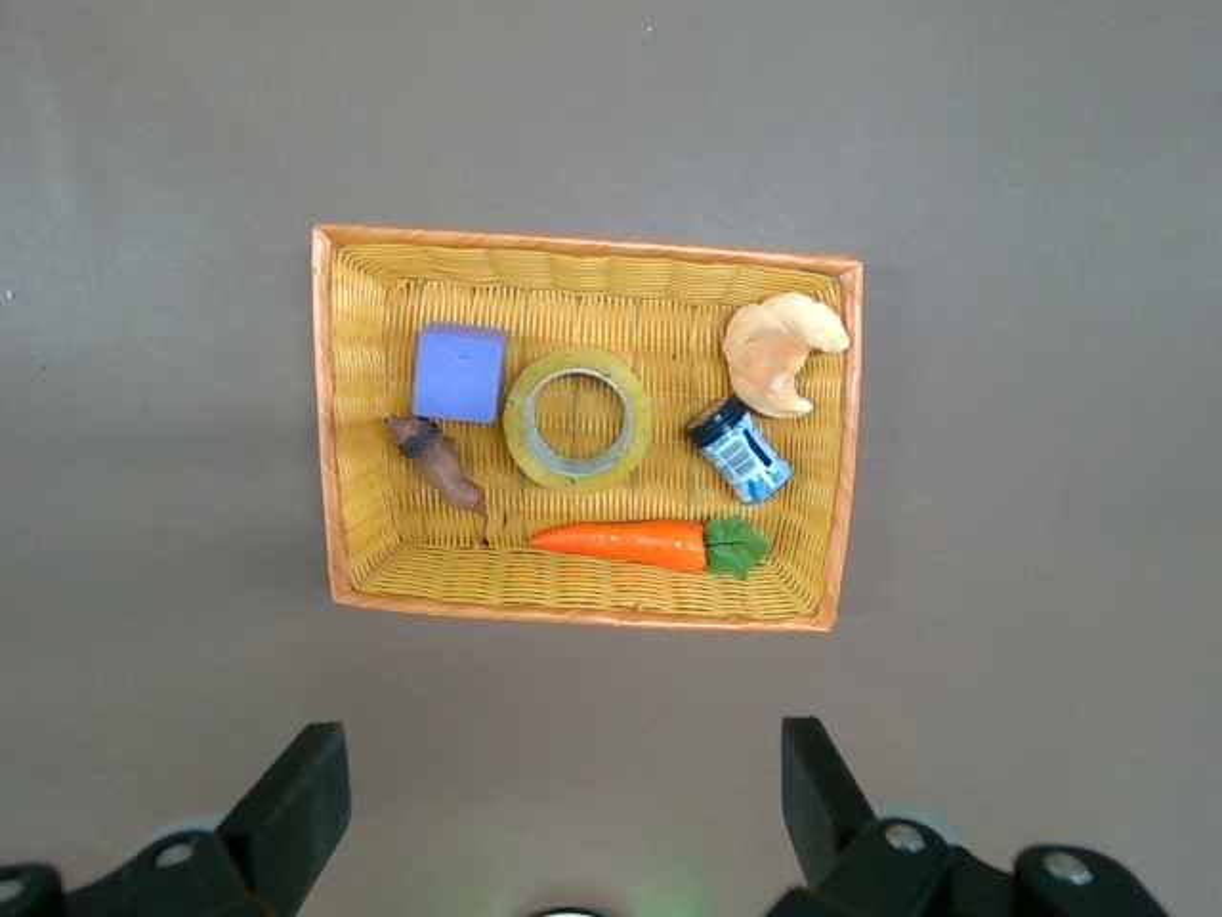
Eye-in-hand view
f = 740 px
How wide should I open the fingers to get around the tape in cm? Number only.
11.1

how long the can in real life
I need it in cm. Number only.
8.3

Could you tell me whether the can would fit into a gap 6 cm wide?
Yes

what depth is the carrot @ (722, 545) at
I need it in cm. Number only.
57.9

